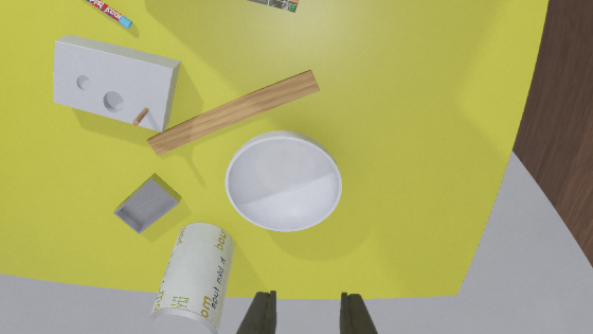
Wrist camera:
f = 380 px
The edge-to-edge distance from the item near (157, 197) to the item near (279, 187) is 7 centimeters.
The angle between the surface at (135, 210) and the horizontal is 0 degrees.
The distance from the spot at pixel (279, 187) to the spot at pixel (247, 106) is 9 centimeters.
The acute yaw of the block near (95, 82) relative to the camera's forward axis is 74 degrees.
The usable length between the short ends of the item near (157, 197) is 7 centimeters.
